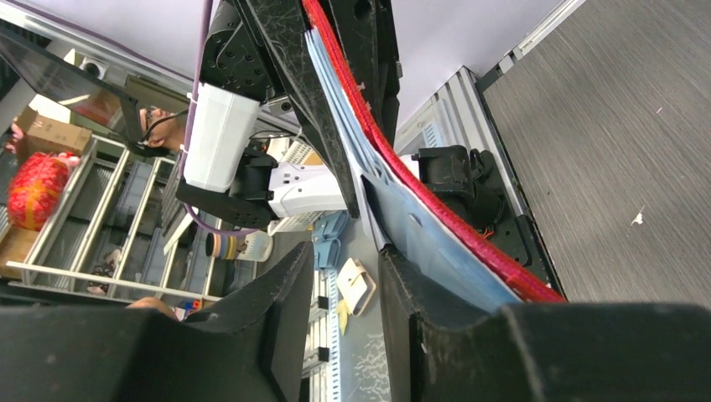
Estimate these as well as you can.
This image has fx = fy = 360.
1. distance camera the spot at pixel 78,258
Approximately 321.3 centimetres.
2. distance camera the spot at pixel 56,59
Approximately 48.7 centimetres.
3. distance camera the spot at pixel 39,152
Approximately 337.6 centimetres.
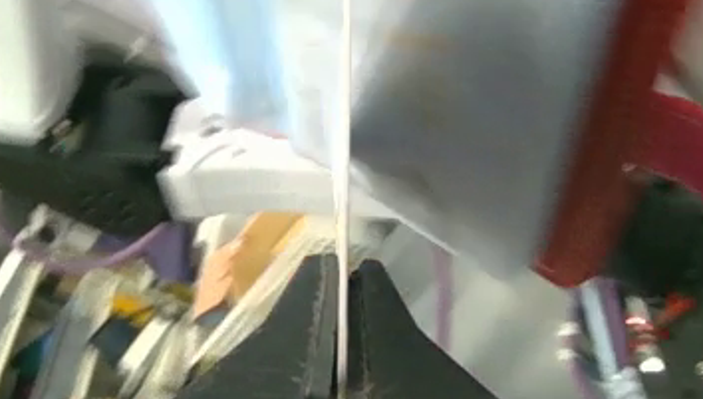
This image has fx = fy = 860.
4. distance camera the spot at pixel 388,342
Approximately 10.1 centimetres.
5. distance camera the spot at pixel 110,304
Approximately 429.4 centimetres.
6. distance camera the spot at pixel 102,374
Approximately 398.1 centimetres.
